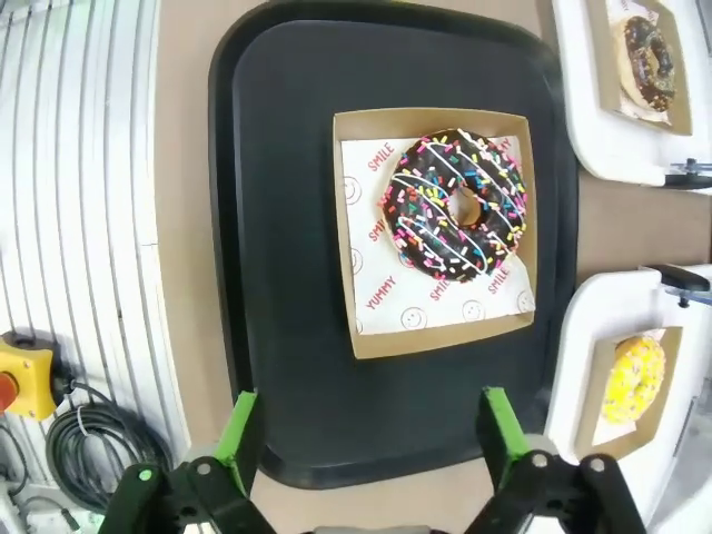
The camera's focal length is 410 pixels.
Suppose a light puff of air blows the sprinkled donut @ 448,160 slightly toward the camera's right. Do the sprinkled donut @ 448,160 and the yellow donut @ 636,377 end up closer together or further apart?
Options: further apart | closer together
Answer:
closer together
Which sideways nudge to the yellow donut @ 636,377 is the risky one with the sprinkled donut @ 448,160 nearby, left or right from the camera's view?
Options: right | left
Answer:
left
